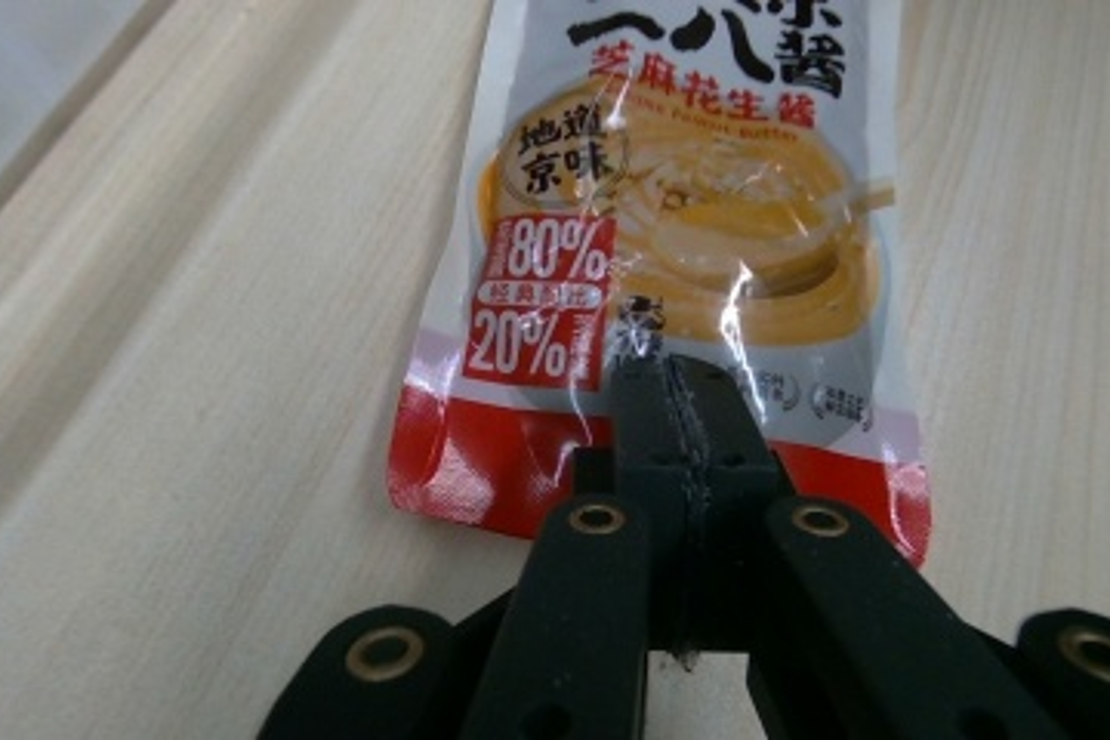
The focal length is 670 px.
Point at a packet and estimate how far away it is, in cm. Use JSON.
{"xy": [676, 220], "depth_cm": 11.7}
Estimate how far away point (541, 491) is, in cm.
10.0
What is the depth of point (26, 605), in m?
0.097
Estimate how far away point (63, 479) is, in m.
0.103
